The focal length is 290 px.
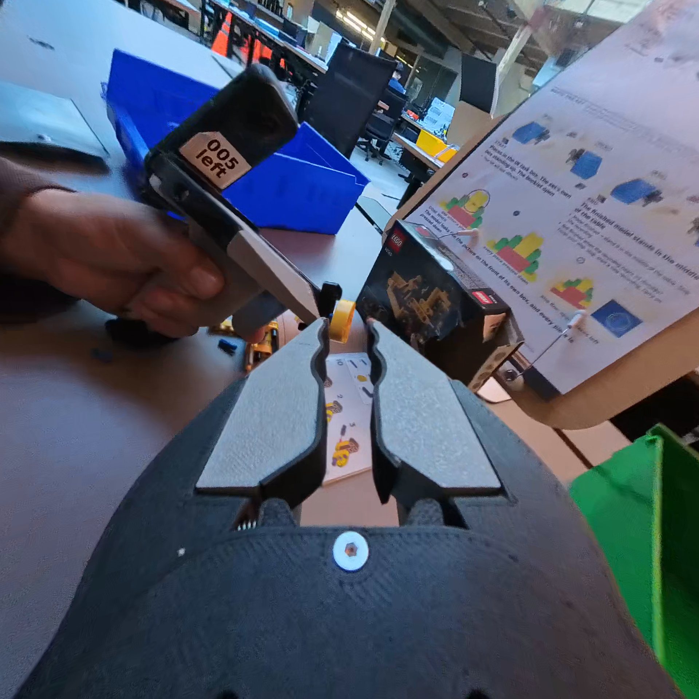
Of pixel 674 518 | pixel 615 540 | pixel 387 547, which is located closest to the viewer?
pixel 387 547

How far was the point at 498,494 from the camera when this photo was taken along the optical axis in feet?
0.208

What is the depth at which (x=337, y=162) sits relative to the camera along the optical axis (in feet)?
1.626

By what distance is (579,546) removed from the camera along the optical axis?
0.054 meters

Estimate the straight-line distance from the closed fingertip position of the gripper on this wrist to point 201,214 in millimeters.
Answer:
96

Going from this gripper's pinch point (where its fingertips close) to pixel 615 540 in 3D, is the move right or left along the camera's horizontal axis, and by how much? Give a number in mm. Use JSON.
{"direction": "right", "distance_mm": 182}

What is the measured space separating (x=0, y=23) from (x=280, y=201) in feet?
2.207

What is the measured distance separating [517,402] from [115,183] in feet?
1.708

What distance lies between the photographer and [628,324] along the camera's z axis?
10.70 inches

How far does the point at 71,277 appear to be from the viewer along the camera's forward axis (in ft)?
0.614

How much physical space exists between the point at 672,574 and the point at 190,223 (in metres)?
0.540

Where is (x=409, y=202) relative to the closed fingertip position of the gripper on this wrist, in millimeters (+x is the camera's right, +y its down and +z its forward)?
(83, -190, 253)

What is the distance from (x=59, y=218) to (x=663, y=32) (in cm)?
60.7

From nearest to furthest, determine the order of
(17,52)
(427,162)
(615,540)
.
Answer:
(615,540) → (17,52) → (427,162)

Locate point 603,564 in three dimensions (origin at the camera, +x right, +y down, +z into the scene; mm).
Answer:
(45, 38, 52)

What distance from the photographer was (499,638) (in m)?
0.041

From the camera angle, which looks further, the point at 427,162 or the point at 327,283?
the point at 427,162

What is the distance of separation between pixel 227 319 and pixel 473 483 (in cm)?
26.0

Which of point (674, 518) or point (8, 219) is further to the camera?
point (674, 518)

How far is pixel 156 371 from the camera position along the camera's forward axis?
0.217m

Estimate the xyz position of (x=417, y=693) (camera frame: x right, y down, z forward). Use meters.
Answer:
(0.009, 0.043, 0.037)

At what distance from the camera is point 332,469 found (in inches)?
8.73

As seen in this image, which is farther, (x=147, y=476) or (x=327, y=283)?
(x=327, y=283)

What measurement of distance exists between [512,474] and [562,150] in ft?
1.344

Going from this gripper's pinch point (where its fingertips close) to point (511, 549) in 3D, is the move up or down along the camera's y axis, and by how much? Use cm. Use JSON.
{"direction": "down", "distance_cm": 5.0}

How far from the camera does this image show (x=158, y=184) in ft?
0.582

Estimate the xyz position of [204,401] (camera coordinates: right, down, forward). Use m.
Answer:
(-0.108, 0.039, 0.218)
